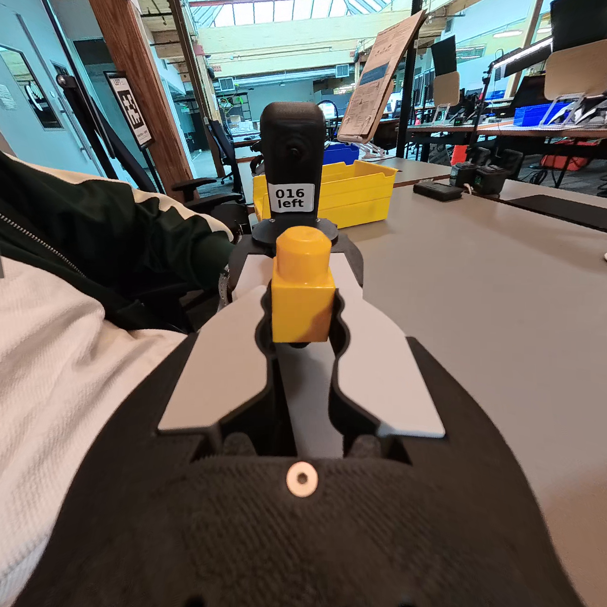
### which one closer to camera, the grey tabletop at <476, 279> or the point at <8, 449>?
point at <8, 449>

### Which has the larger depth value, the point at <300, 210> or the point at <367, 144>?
point at <367, 144>

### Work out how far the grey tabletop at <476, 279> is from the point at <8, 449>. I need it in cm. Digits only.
48.4

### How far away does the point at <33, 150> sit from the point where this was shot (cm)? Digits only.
303.9

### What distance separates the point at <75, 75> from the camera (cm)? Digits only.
53.7

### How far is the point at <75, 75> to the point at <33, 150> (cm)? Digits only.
394.8

